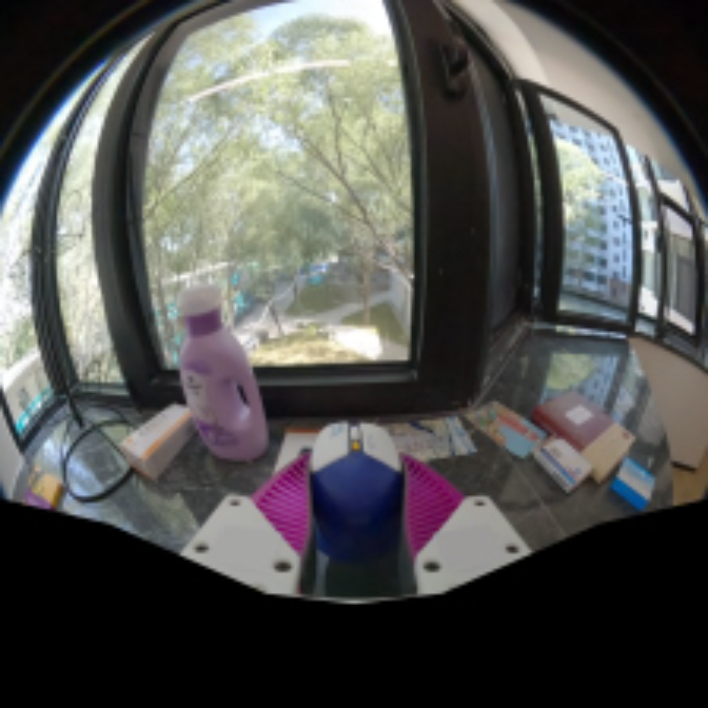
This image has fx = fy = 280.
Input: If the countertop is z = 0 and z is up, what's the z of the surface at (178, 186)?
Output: 0.465 metres
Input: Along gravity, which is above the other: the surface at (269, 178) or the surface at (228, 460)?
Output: the surface at (269, 178)
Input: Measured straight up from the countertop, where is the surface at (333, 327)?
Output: 0.151 metres
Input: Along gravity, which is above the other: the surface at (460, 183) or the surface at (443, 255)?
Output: the surface at (460, 183)
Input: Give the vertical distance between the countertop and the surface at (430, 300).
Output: 0.214 metres
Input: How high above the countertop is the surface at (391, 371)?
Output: 0.083 metres
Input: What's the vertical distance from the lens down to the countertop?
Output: 0.304 metres
